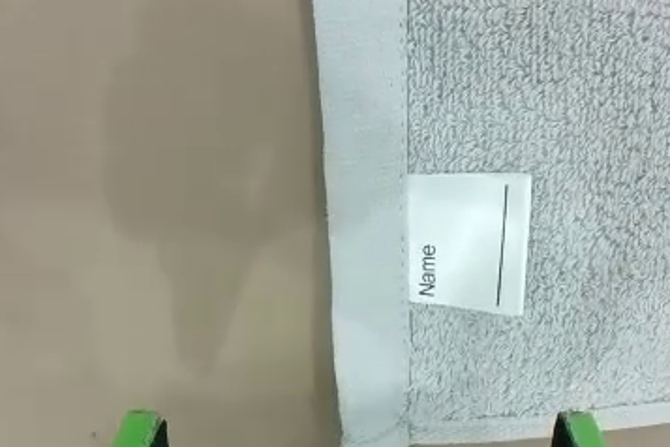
- The white tag at (468, 218) sits toward which compass direction, east or west, if this photo was taken with the camera level and looking north?
- east
- For someone facing the lens head-on, which arm, left or right, could reach the white tag at (468, 218) without crossing their body?
- left
